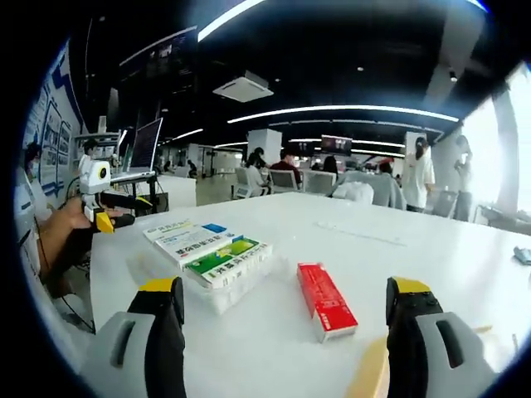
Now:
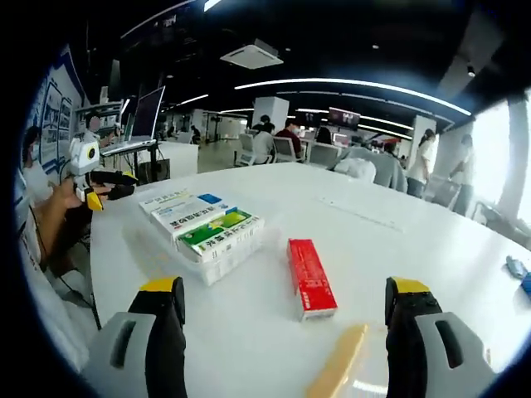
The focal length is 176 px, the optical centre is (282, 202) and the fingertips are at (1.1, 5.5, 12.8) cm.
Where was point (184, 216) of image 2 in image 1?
[190, 245]
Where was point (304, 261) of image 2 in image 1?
[317, 283]
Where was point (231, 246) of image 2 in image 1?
[242, 273]
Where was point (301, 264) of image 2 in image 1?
[314, 286]
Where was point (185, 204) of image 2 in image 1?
[190, 233]
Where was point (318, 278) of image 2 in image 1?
[334, 298]
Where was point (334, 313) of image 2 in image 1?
[355, 330]
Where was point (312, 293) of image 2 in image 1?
[330, 313]
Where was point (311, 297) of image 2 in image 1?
[329, 317]
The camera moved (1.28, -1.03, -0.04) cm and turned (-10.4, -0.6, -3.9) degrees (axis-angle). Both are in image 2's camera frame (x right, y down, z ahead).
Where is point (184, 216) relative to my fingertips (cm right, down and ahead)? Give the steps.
Match in image 1: (190, 245)
Lens distortion: too large to triangulate
Estimated depth ≈ 22.3 cm
Right of the camera ≈ -14.0 cm
Down from the camera ≈ 2.1 cm
Offset = (right, down, depth) - fingertips = (-14.0, 2.1, 22.3) - (1.1, 5.5, 12.8) = (-15.1, -3.4, 9.5) cm
Between the fingers? no
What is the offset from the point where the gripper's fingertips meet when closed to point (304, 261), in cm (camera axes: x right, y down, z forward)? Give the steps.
Match in image 1: (317, 283)
Lens distortion: too large to triangulate
Estimated depth ≈ 23.4 cm
Right of the camera ≈ 3.1 cm
Down from the camera ≈ 8.3 cm
Offset = (right, down, depth) - fingertips = (3.1, 8.3, 23.4) - (1.1, 5.5, 12.8) = (2.0, 2.8, 10.6) cm
Between the fingers? no
